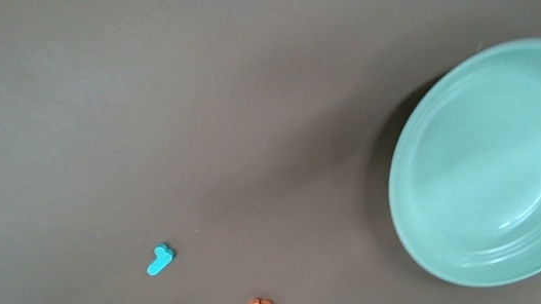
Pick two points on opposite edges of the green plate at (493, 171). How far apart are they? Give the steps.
Real size ≈ 19.1 cm
Opposite edges: (493, 47), (493, 285)
Size in the image = 285 − 47 = 238 px
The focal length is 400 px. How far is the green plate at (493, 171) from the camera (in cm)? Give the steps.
Distance from the camera = focal length × real size ÷ size in the image = 400 × 19.1 ÷ 238 = 32.1 cm
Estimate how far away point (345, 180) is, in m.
0.32
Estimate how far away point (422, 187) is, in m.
0.32
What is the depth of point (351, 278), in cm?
35.2
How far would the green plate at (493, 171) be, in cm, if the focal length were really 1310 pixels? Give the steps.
Distance from the camera = focal length × real size ÷ size in the image = 1310 × 19.1 ÷ 238 = 105.1 cm
